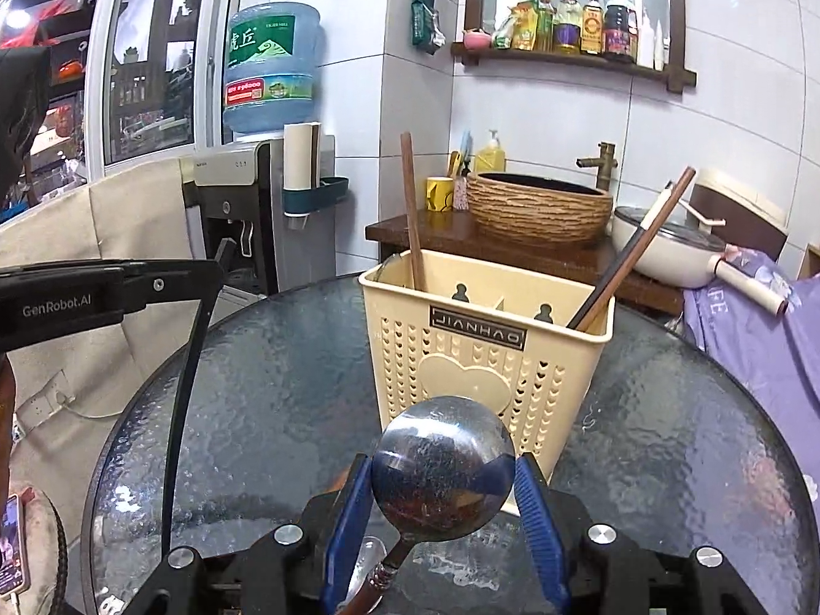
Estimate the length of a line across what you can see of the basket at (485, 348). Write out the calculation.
Physical size ~ 13.2 cm
Edges: (367, 320), (588, 387)
Size in pixels = sqrt((588 - 367)**2 + (387 - 320)**2) = 231 px
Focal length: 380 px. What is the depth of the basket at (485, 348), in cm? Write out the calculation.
Distance from the camera = focal length * physical size / size in pixels = 380 * 13.2 / 231 = 21.7 cm
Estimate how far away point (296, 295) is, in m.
0.559
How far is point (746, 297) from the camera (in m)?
0.576
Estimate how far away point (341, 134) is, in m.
0.892
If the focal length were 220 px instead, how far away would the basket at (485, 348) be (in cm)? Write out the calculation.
Distance from the camera = focal length * physical size / size in pixels = 220 * 13.2 / 231 = 12.6 cm
